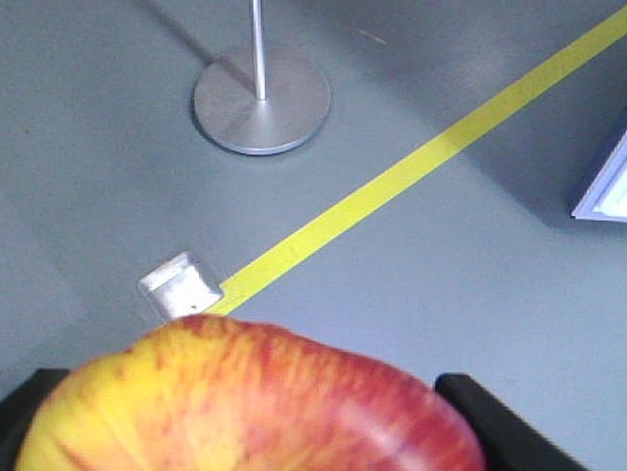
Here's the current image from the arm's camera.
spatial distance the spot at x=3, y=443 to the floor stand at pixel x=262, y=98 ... 137cm
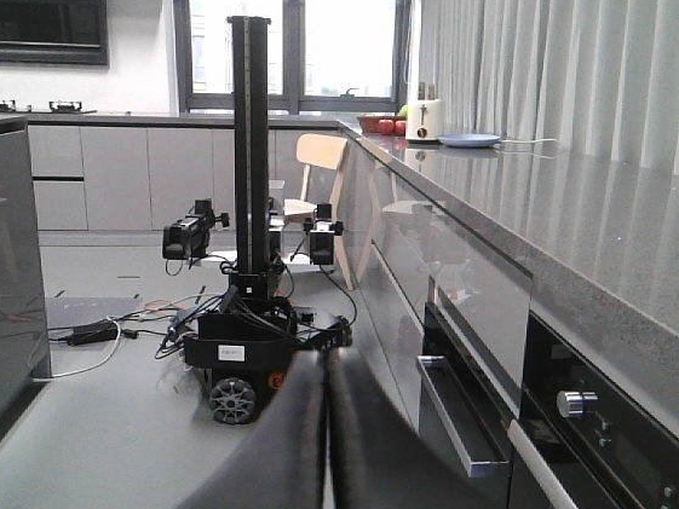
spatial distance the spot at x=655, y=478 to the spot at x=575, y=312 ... 20cm
